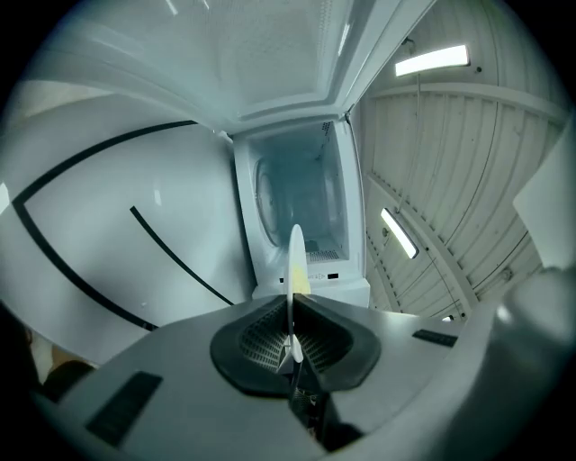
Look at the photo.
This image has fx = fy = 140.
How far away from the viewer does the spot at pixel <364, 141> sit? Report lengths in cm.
272.9 cm.
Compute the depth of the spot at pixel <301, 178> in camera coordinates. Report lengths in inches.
Depth: 18.5 in.
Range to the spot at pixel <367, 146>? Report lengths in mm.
Close to 2682 mm.
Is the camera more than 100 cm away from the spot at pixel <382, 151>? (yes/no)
yes
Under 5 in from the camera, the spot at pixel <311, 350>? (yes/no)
yes
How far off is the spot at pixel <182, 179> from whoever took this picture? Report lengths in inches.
5.6 in from the camera.
